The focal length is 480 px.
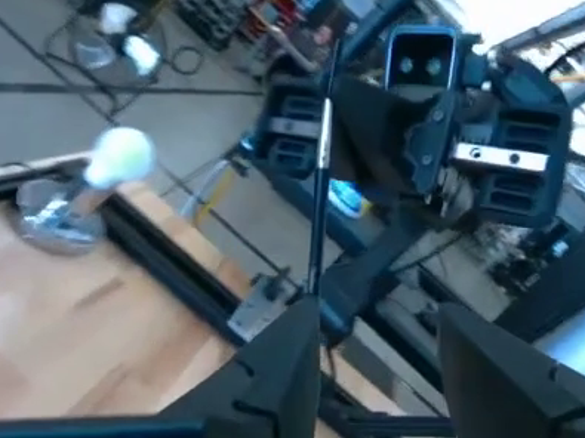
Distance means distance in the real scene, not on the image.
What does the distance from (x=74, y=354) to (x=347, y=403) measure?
369 mm

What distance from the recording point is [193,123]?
3.96m

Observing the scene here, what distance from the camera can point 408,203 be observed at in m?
0.29

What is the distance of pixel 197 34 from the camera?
5445 mm

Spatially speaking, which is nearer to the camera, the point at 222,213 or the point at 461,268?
the point at 222,213

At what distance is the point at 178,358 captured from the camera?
55.0 centimetres

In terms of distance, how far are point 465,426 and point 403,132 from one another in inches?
7.45

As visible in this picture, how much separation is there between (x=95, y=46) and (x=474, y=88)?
3229 mm

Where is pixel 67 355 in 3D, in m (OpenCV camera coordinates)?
(-0.206, 0.127, 0.458)

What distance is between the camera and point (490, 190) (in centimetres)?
24.2

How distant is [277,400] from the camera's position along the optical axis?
0.06 metres

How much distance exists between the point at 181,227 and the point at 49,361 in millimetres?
348

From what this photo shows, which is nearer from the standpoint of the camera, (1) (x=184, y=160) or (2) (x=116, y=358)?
(2) (x=116, y=358)

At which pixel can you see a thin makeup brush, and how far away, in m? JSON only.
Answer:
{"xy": [323, 160], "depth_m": 0.253}

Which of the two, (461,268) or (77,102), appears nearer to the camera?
(77,102)

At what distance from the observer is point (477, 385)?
0.08 meters

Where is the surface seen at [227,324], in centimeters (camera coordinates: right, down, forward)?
(-8.3, 13.8, 63.1)

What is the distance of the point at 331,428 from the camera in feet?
2.09
